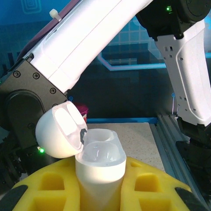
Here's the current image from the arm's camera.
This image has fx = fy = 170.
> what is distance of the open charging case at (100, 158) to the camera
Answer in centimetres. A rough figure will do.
7 centimetres
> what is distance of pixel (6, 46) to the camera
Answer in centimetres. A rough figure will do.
69 centimetres
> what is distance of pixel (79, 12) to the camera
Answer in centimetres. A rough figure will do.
18 centimetres
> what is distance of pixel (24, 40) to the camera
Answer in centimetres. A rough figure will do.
67 centimetres
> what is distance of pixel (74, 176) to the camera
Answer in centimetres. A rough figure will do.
7 centimetres
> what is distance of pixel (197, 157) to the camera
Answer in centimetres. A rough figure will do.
40 centimetres
